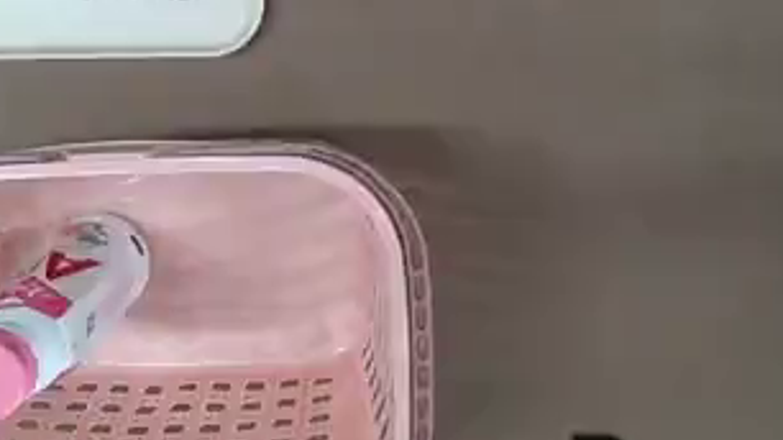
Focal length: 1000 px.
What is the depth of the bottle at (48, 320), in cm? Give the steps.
Actual span: about 5.2 cm
Endpoints: (13, 285), (85, 358)
Span in the image = sqrt((85 - 13)^2 + (358 - 285)^2) = 103 px
Distance = focal length * actual span / span in the image = 1000 * 5.2 / 103 = 50.5 cm
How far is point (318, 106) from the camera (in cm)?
63.4
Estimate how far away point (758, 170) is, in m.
0.630
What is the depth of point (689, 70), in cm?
62.2
